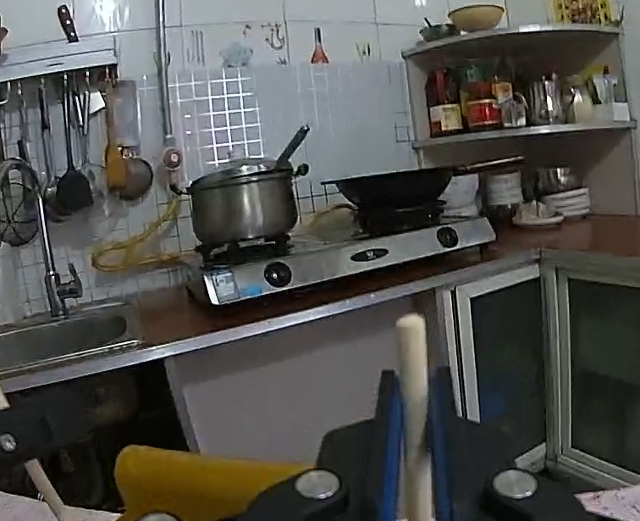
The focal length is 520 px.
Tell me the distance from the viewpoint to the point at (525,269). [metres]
1.195 m
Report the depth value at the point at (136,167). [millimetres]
1322 mm
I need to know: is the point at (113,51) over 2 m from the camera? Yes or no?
no
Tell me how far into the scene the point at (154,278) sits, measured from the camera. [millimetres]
1396 mm
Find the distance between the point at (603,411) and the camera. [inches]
45.3 in
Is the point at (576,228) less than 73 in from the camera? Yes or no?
yes
